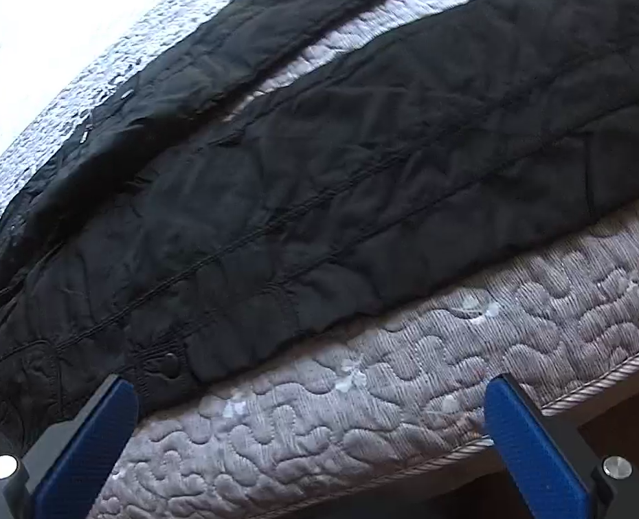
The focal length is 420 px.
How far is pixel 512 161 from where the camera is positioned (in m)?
0.21

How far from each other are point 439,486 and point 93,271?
0.32m

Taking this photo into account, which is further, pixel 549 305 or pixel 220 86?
pixel 220 86

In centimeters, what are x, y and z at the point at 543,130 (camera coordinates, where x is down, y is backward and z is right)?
(-7.4, -21.0, 12.9)

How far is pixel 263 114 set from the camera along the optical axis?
303 millimetres

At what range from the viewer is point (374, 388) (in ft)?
0.72

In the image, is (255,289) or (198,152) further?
(198,152)

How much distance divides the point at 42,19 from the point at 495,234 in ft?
4.79

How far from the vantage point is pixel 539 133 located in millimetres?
211

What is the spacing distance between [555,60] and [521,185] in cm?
9.4

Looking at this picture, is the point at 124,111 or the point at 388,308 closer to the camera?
the point at 388,308

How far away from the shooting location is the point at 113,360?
0.977 feet

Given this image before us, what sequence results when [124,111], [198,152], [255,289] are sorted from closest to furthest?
[255,289] < [198,152] < [124,111]

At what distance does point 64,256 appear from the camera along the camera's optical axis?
367mm

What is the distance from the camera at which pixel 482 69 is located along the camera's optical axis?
236 mm

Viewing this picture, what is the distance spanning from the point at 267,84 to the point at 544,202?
0.23 metres

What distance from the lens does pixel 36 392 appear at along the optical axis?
325 millimetres

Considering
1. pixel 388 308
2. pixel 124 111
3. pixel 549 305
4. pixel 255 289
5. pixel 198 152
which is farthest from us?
pixel 124 111

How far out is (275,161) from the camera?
0.933 ft

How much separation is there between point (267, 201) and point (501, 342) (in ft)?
0.56

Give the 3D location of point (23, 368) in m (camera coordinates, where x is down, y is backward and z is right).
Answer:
(0.112, -0.344, -0.304)

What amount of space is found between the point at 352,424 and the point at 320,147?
17.4cm

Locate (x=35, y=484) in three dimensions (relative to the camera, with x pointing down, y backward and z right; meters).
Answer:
(0.046, -0.062, -0.057)
